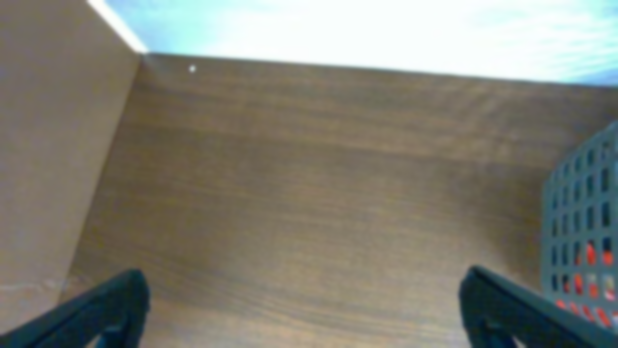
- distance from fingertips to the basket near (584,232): 38.9 centimeters.
